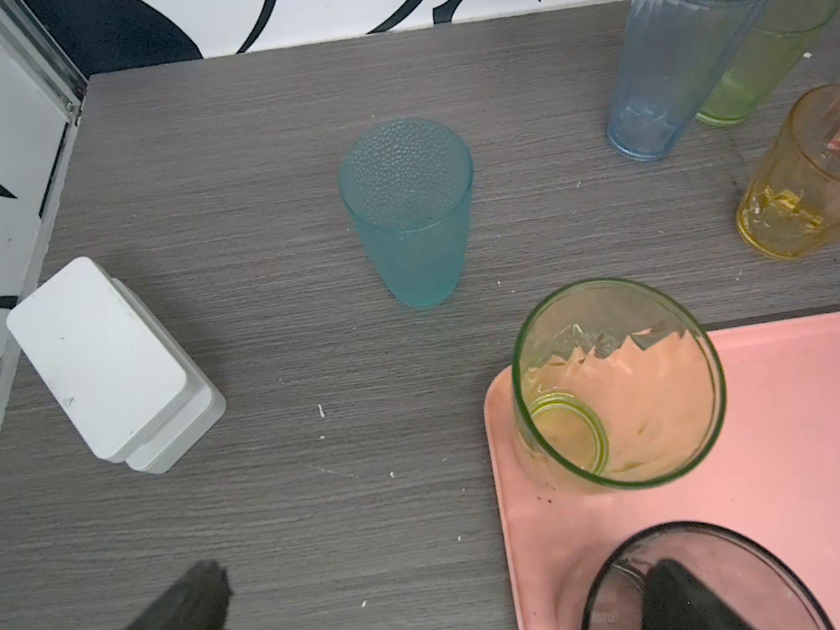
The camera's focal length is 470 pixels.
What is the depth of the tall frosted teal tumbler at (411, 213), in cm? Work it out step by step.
Physical size ≈ 6.9 cm
Edge pixels: (349, 213), (470, 213)
Size in pixels = 470 - 349 = 121 px
Distance = focal length × physical size / size in pixels = 470 × 6.9 / 121 = 26.8 cm
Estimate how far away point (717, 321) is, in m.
0.348
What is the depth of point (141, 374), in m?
0.302
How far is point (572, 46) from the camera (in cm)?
47.1
